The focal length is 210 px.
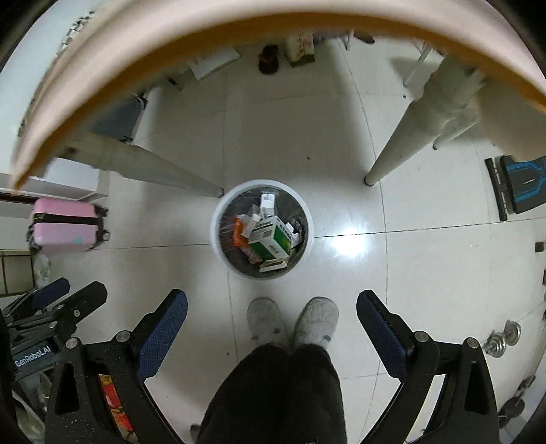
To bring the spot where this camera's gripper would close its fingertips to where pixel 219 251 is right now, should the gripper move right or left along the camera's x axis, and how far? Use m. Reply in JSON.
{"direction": "left", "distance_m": 0.124}

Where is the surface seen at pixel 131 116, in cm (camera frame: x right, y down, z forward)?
(-79.8, -64.0, 86.3)

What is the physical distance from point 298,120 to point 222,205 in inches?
18.90

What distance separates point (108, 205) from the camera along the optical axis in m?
0.89

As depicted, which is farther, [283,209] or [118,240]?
[118,240]

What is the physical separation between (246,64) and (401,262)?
110.5cm

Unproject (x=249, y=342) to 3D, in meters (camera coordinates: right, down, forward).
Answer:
(-0.085, 0.411, 0.690)

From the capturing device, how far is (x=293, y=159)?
0.72m

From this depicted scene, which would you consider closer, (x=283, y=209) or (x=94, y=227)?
(x=283, y=209)

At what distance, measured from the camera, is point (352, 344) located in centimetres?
62.8

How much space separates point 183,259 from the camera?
761mm

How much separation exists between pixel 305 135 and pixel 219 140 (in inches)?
13.45

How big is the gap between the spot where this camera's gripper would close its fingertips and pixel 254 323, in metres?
0.57

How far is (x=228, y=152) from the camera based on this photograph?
2.525 ft

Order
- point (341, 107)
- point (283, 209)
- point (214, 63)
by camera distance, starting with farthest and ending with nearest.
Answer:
1. point (214, 63)
2. point (341, 107)
3. point (283, 209)

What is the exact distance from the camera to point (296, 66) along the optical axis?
0.75m

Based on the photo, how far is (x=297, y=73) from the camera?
75.0 centimetres

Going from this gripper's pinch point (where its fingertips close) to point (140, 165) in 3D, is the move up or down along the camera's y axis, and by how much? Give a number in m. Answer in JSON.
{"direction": "up", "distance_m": 0.167}

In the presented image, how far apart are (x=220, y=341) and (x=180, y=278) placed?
289mm

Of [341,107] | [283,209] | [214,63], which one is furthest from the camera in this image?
[214,63]

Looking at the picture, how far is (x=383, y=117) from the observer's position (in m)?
0.67

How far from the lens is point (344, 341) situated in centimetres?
63.4

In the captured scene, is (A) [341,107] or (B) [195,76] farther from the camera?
(B) [195,76]

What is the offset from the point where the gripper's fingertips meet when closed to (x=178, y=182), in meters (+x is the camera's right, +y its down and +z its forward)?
(-0.246, -0.159, 0.370)

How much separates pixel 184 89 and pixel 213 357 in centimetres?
127.0

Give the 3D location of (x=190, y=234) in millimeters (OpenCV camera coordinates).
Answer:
(-313, 16, 764)

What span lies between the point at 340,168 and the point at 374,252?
0.31 meters
